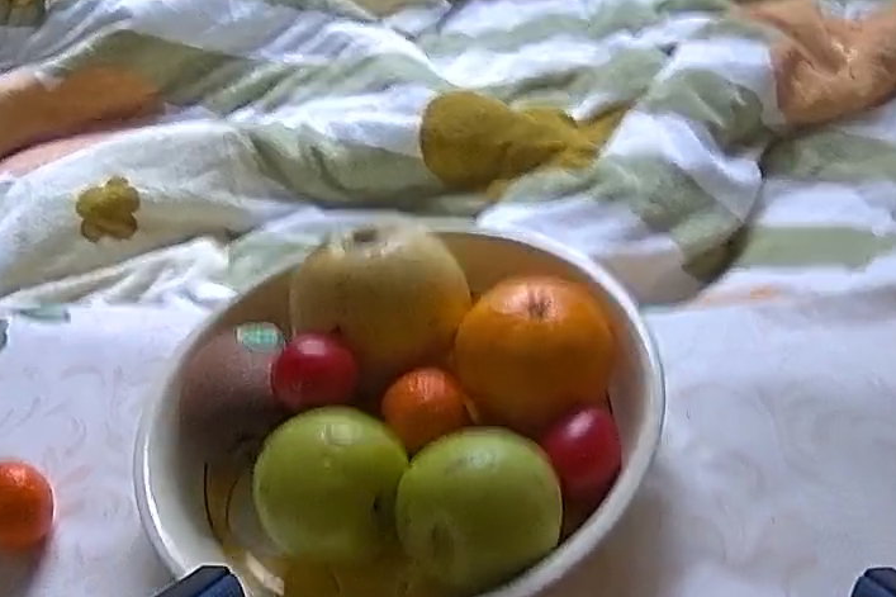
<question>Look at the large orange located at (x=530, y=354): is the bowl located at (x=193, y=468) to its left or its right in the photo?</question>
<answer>Left</answer>
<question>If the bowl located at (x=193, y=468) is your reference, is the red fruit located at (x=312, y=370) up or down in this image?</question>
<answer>Up</answer>
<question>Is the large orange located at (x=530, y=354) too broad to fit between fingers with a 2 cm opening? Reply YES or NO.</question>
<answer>YES</answer>
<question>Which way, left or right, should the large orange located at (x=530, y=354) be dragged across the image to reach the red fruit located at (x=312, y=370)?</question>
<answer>Left</answer>
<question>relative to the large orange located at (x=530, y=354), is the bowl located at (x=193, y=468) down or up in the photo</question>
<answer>Down</answer>
